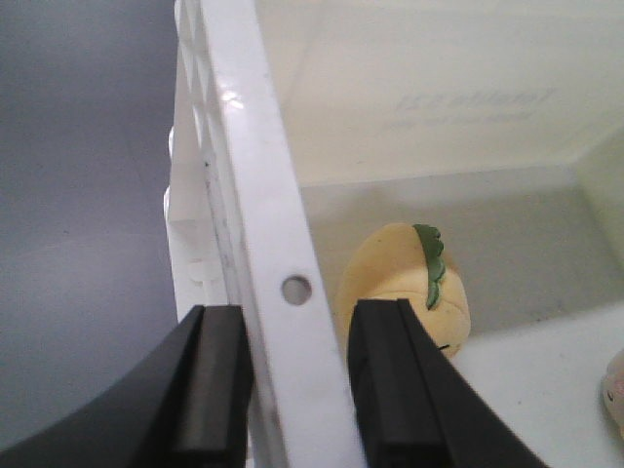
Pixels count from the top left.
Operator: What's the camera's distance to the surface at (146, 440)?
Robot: 0.063 metres
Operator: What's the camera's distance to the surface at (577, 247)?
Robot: 0.425 metres
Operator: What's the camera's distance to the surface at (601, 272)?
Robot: 0.419 metres
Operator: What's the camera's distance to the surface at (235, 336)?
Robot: 0.094 metres
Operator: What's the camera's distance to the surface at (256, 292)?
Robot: 0.088 metres
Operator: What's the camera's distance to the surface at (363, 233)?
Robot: 0.373 metres
